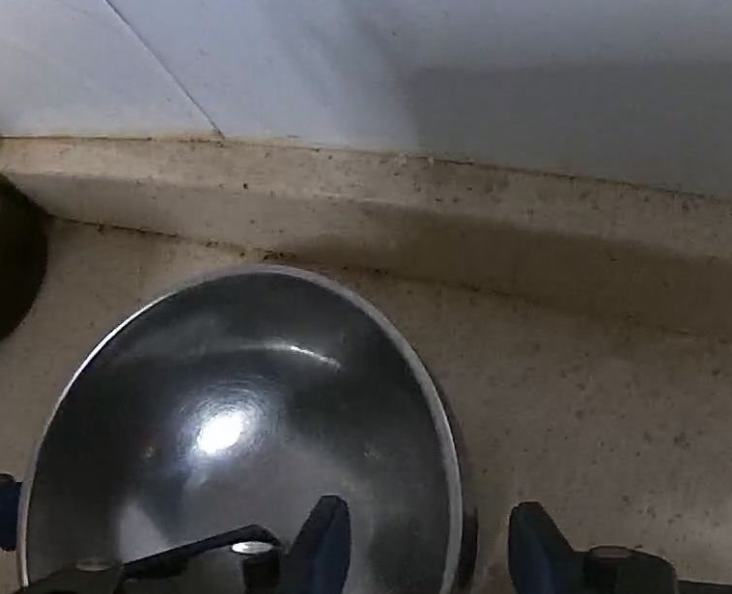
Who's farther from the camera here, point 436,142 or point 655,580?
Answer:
Point 436,142.
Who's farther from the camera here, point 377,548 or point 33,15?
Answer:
Point 33,15.
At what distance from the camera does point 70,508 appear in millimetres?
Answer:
Roughly 155 mm.
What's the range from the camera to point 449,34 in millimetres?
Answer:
Roughly 136 mm.
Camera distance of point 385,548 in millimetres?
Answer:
Roughly 151 mm.
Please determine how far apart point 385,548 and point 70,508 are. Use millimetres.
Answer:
Roughly 74 mm.
